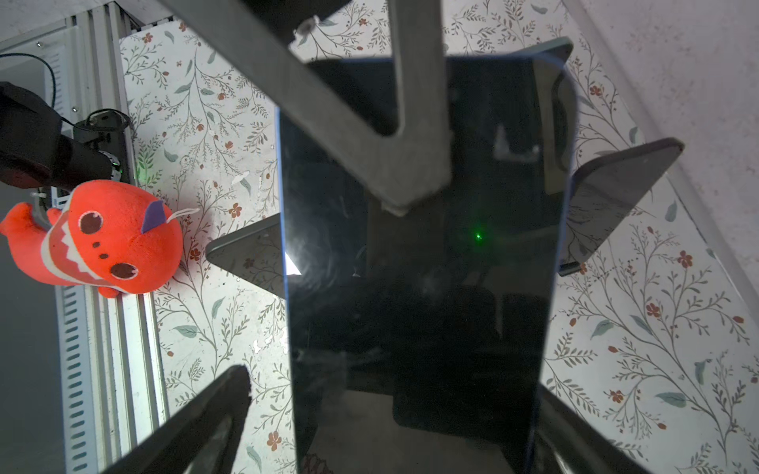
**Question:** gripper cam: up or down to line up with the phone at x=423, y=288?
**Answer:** up

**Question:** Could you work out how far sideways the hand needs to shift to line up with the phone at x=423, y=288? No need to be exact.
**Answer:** 13 mm to the right

